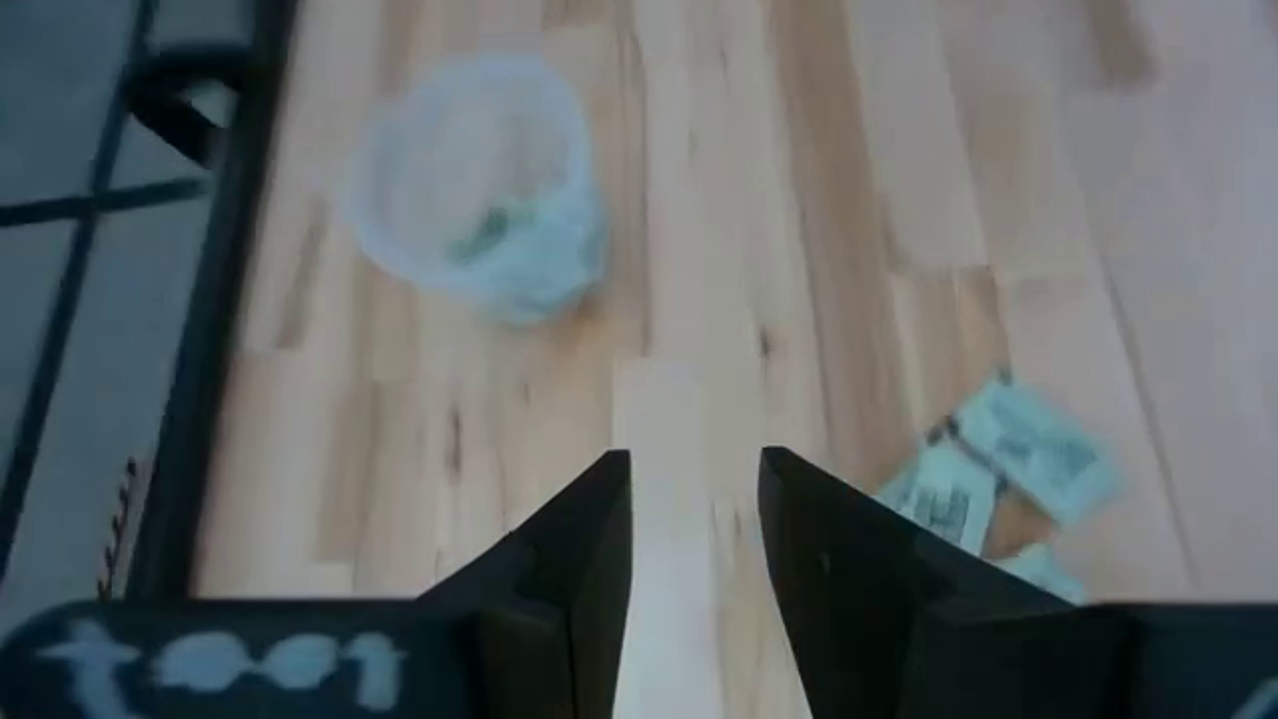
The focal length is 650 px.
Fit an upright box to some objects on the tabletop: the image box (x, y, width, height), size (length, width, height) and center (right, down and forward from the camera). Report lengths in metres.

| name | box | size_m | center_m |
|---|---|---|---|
| clear plastic cup | [347, 54, 260, 270] | [0.102, 0.085, 0.087] | [-0.063, -0.068, 0.301] |

